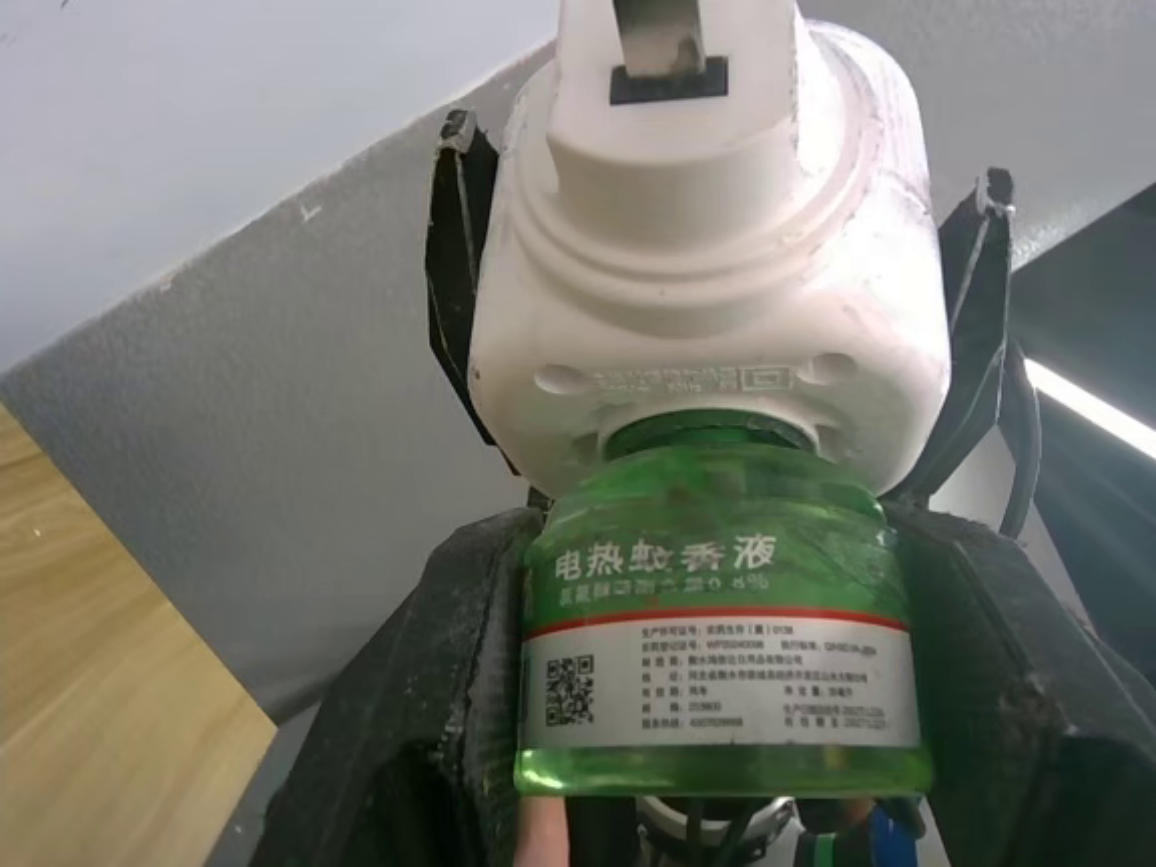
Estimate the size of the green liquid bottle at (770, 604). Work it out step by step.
Real span ≈ 3.7 cm
Opposite edges: (524, 604), (906, 604)
Apparent span = 906 - 524 = 382 px
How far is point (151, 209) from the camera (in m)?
0.45
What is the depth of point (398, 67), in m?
0.47
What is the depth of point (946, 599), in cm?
7.5
